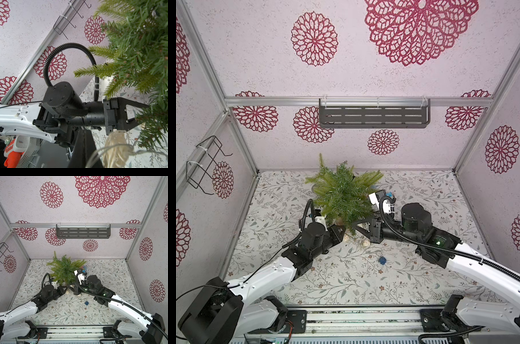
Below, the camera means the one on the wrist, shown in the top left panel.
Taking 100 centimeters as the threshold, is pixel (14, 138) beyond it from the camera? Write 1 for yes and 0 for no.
0

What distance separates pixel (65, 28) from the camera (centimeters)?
It's roughly 57.3 centimeters from the lens.

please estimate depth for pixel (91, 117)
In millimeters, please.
I'd say 208 millimeters.

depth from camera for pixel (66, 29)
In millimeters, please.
That's 576 millimeters.

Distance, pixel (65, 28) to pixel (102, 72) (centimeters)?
Around 52.0 centimeters, point to point.

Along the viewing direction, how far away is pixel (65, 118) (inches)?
About 8.1 inches from the camera.

